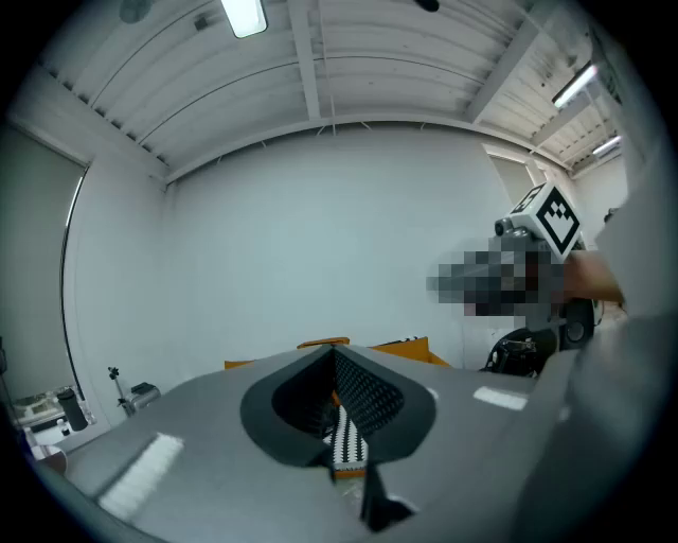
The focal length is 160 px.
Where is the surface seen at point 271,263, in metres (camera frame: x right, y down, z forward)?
(-0.612, -0.071, 1.353)

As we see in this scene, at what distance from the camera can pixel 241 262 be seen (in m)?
1.348

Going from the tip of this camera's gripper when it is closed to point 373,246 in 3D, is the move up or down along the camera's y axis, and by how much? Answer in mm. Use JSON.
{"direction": "up", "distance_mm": 274}

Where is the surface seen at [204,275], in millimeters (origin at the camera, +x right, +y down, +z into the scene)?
(-1359, 37, 1321)

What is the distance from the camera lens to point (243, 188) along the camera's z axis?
1.460 m

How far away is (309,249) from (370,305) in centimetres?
71.0

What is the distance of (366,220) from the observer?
4.674ft

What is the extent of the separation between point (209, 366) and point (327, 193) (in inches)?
82.75

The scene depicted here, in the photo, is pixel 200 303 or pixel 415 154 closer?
pixel 200 303

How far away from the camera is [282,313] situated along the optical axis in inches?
50.85

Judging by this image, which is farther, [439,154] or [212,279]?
[439,154]

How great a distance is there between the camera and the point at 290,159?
1.516 m

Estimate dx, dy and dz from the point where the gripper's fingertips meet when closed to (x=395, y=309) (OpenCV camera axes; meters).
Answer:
(0.464, 0.270, 1.200)

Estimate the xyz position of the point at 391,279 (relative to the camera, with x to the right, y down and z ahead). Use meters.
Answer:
(0.441, 0.069, 1.348)

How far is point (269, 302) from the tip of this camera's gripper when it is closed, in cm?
136.3

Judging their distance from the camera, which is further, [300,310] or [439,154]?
[439,154]

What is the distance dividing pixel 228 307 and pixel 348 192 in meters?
1.576

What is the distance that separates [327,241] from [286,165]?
100.6cm

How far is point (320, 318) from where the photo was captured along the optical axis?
1.292 meters

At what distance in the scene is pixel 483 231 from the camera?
1.433 metres

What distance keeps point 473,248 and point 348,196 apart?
1.416 metres

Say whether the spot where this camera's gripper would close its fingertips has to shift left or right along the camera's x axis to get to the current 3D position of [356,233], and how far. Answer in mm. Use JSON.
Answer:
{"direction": "right", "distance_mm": 134}

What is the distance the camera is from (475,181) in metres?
1.528

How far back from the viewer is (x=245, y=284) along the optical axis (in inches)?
51.99

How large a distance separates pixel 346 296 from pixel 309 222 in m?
0.747
